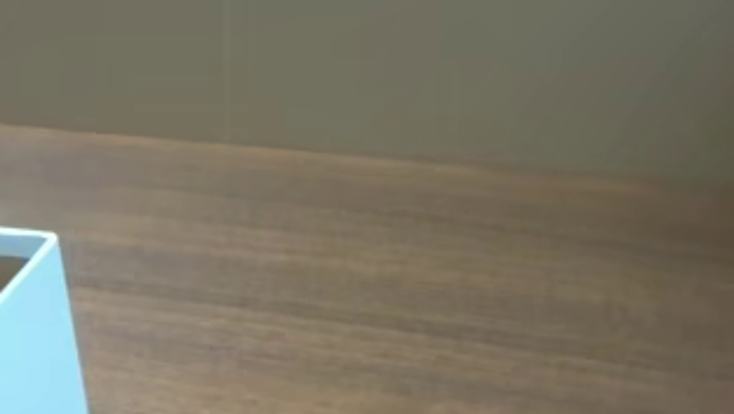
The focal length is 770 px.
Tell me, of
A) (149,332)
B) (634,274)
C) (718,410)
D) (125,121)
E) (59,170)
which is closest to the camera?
(718,410)

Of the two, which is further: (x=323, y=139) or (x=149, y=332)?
(x=323, y=139)

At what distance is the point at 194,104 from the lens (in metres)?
0.63

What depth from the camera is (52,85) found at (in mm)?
644

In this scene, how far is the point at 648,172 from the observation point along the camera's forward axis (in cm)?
59.2

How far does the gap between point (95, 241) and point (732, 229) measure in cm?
43.5

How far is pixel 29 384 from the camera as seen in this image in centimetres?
29.3

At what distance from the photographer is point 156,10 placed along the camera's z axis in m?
0.59

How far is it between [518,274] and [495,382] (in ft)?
0.35

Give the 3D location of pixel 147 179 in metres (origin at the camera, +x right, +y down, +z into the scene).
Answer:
(-0.168, -0.021, 0.580)

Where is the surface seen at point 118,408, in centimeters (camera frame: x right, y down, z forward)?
(-11.8, 9.6, 36.4)

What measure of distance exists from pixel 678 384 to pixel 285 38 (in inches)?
14.53

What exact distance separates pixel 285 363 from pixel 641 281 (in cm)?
22.7

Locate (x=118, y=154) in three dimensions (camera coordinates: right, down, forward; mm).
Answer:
(-203, -44, 618)

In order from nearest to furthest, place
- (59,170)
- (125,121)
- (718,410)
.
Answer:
(718,410)
(59,170)
(125,121)

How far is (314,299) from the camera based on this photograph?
44.8 cm

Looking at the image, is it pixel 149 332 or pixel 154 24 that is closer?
pixel 149 332

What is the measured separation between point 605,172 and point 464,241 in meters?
0.16

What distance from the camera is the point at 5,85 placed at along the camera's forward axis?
651 mm

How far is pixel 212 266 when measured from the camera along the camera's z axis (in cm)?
47.6

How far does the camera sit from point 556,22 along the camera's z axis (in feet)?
1.80

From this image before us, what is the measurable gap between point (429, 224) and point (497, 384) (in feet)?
0.54

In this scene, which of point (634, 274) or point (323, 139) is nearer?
point (634, 274)
